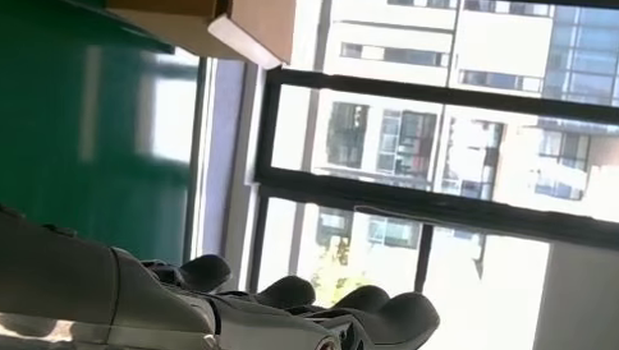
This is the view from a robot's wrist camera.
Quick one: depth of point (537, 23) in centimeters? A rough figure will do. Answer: 200 centimetres
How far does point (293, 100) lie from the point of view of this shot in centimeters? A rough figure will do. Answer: 224 centimetres
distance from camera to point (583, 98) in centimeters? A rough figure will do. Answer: 197 centimetres
